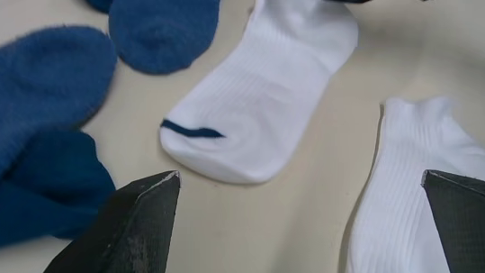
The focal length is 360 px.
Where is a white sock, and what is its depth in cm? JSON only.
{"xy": [257, 100], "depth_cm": 25.6}
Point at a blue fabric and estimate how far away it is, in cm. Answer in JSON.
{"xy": [56, 187], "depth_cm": 16.8}
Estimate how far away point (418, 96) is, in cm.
30.9
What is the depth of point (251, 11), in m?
0.334
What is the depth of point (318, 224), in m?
0.204
